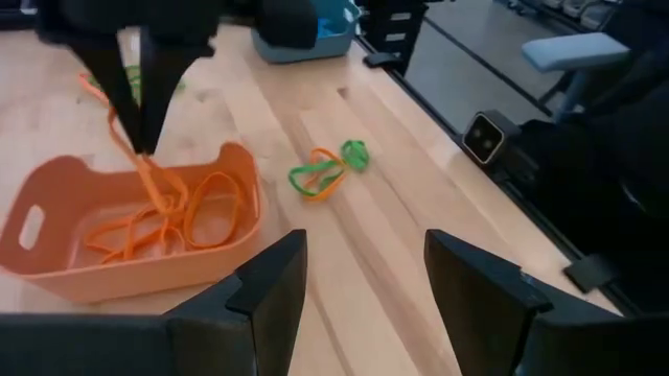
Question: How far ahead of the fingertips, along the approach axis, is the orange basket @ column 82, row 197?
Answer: Approx. 14.7 cm.

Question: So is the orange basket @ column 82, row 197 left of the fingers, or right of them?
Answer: Looks like left.

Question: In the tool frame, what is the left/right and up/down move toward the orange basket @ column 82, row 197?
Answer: It's 21.0 cm to the left and 3.9 cm down in the gripper's frame.

